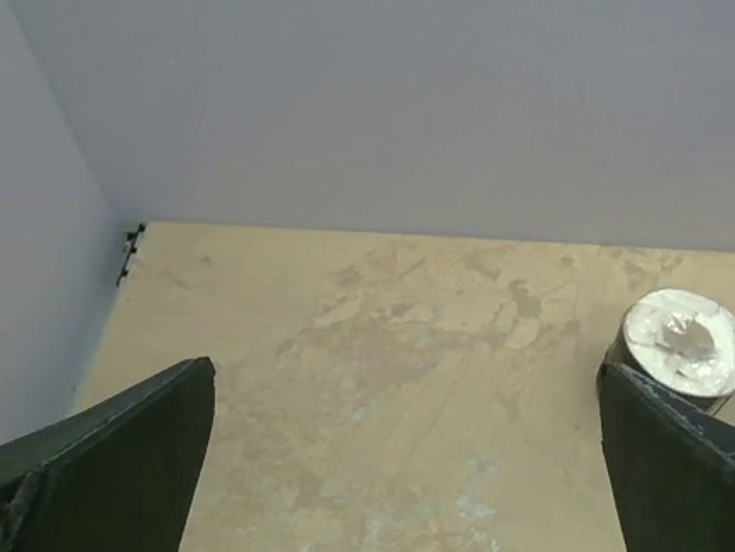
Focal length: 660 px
Measure how much further back the surface at (73, 303) is relative to the mug @ (681, 347).
16.6 centimetres
camera to the surface at (110, 271) distance pls
70.6 centimetres
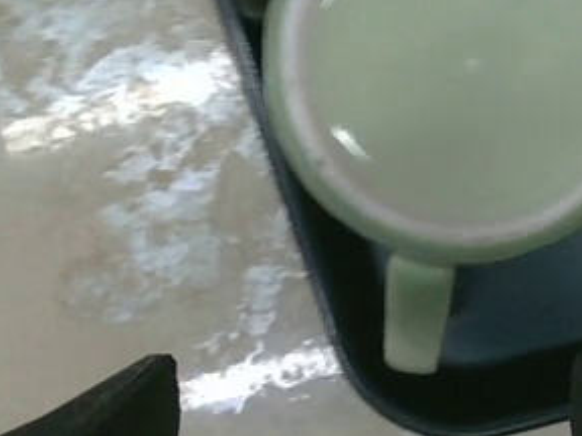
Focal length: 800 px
Measure how much further back the surface at (29, 93) is relative to the surface at (382, 79).
11.3 centimetres
camera to the green mug @ (467, 47) distance pls
14.9 centimetres
